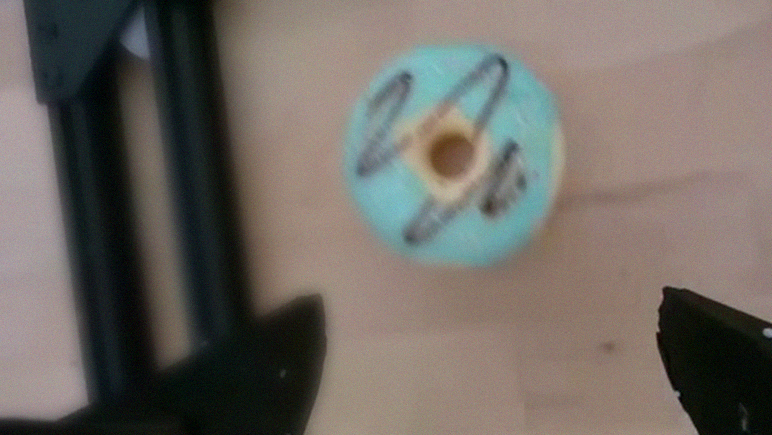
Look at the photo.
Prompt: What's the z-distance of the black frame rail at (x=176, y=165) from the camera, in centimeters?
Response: 21.1

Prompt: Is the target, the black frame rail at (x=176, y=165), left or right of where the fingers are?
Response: left

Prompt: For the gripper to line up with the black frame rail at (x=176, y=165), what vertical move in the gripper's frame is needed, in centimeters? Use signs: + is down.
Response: -0.4

